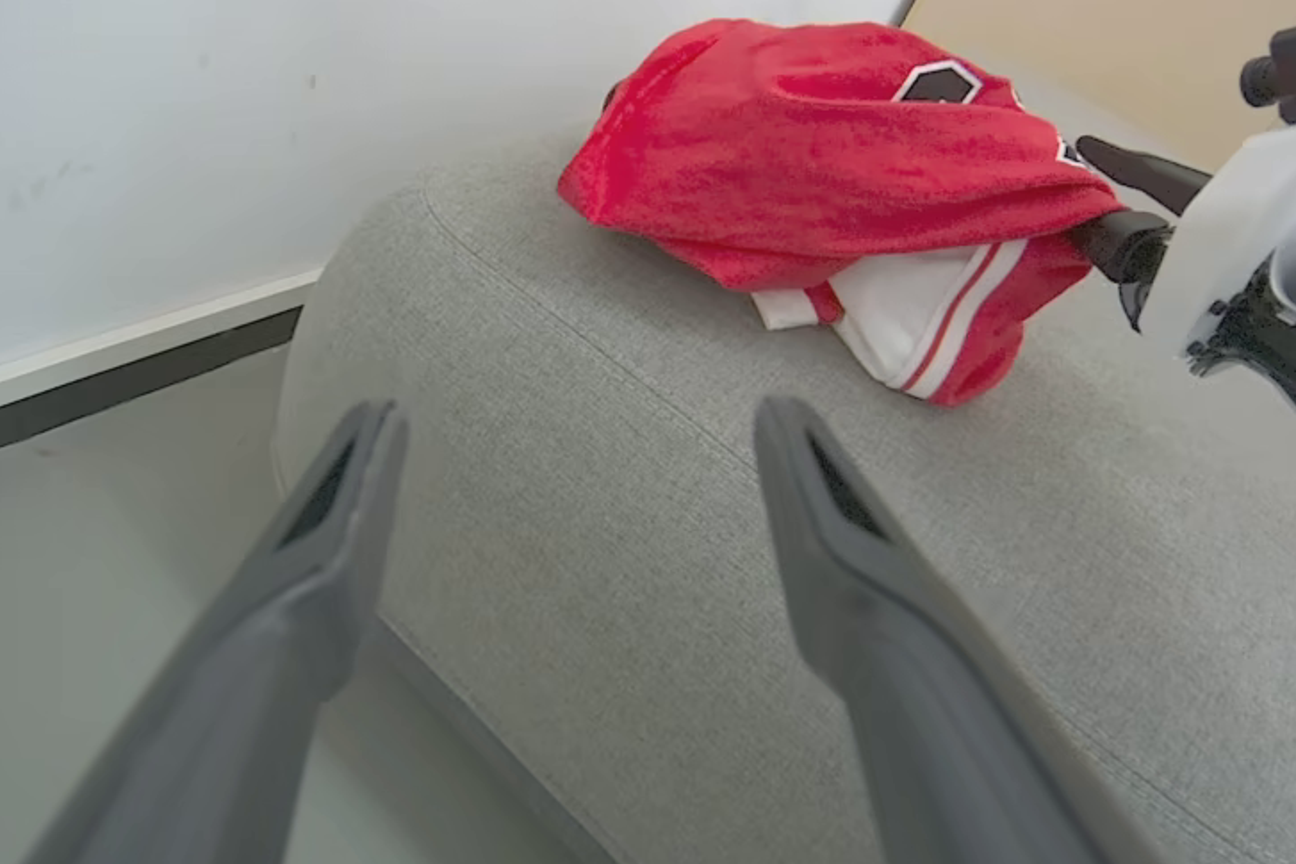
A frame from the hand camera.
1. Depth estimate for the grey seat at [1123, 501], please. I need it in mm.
Roughly 378mm from the viewpoint.
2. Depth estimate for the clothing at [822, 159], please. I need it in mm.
Roughly 346mm from the viewpoint.
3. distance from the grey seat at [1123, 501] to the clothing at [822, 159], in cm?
Somewhere around 20.6cm.
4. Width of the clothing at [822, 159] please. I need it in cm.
Looks like 13.9cm.
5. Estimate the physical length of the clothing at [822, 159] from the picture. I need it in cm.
That's around 20.8cm.
